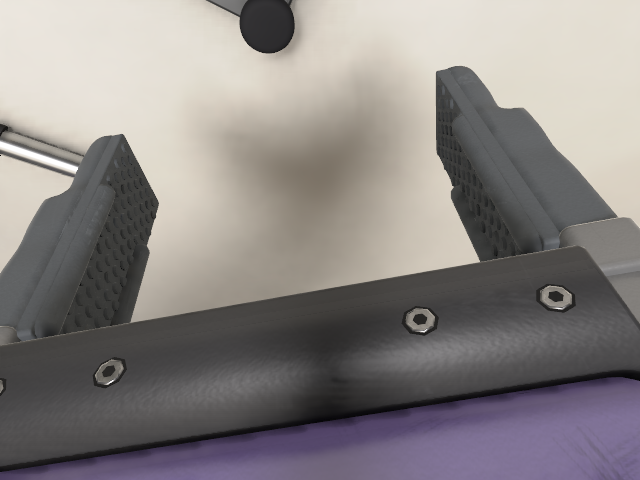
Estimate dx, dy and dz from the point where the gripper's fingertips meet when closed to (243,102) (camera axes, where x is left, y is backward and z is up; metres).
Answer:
(0.039, -0.155, 0.058)

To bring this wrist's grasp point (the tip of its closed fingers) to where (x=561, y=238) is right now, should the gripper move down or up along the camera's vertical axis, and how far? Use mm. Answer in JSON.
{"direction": "down", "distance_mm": 31}

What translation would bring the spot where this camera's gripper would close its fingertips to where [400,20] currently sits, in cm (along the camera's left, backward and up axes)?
(-5.8, -12.8, 9.8)

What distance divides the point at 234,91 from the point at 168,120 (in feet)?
0.161

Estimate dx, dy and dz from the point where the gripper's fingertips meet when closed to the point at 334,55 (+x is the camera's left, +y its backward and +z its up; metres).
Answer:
(-0.020, -0.139, 0.082)

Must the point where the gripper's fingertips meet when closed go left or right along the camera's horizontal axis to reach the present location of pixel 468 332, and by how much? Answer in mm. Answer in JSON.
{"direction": "right", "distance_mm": 30}

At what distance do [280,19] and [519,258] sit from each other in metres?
0.207

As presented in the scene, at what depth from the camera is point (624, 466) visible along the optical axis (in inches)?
1.78

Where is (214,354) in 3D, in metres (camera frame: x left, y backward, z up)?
(0.014, -0.064, -0.016)

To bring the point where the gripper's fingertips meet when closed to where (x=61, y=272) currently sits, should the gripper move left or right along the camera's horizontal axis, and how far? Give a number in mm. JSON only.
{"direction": "left", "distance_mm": 44}

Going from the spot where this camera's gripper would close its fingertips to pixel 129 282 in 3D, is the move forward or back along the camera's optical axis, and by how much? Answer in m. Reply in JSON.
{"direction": "back", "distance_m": 0.023}

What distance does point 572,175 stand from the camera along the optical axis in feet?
0.304

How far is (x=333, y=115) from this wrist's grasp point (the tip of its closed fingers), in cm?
17.5

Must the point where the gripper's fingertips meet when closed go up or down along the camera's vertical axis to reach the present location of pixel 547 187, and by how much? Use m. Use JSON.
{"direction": "down", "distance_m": 0.021}

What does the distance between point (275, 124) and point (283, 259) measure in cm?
12.8

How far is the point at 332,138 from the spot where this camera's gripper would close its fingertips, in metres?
0.183

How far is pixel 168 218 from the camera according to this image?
0.364 m

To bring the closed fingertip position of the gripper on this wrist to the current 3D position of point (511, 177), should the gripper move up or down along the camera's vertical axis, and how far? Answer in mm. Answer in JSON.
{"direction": "down", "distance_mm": 18}

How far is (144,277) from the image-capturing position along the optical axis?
40.6 cm

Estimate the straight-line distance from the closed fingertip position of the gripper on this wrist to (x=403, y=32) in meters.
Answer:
0.173
